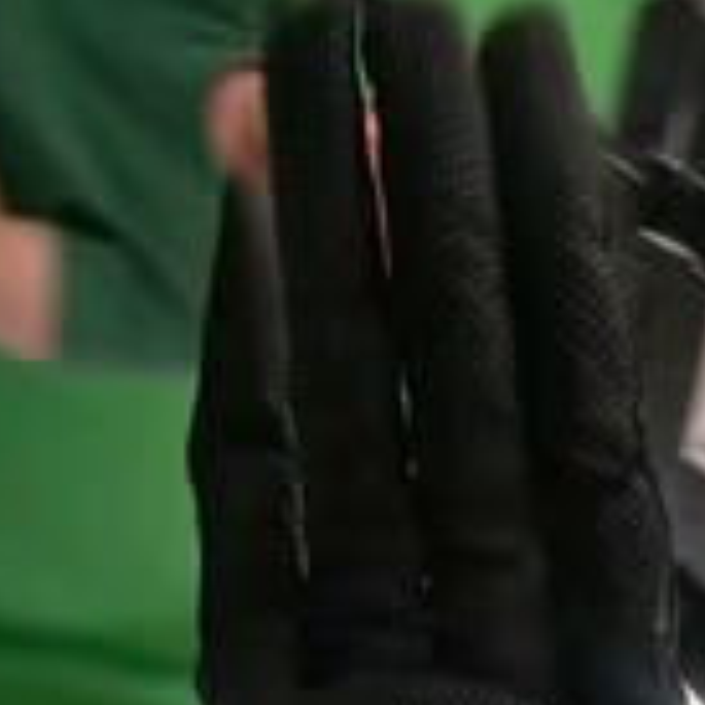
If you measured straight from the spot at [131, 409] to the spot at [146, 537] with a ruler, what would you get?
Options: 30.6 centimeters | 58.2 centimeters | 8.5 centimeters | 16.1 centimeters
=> 16.1 centimeters
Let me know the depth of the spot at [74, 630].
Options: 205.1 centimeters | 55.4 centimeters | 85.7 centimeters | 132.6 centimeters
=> 132.6 centimeters
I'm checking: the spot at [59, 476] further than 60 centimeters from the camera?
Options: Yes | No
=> Yes
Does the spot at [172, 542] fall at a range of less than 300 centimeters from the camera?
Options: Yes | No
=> Yes
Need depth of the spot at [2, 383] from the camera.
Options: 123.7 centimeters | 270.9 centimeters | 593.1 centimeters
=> 123.7 centimeters
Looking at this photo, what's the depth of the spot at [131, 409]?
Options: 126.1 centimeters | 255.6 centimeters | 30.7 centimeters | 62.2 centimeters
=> 126.1 centimeters
